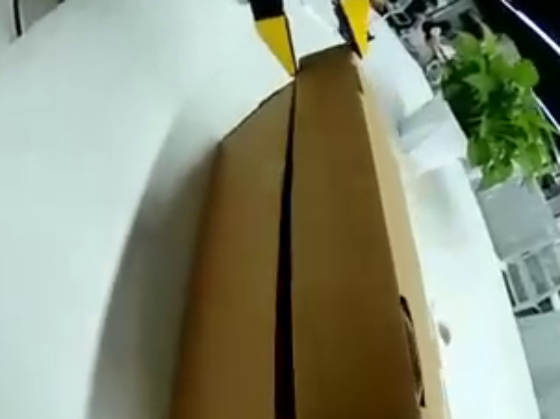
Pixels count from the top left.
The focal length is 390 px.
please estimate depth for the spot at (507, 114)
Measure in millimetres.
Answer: Roughly 680 mm
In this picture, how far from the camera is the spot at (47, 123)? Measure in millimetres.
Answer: Roughly 205 mm
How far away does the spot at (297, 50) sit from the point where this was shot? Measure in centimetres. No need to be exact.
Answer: Roughly 58 cm
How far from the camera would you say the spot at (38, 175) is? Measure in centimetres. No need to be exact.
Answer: Roughly 19 cm
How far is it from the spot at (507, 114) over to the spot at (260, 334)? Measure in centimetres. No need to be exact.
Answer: Roughly 73 cm
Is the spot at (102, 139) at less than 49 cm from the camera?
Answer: Yes
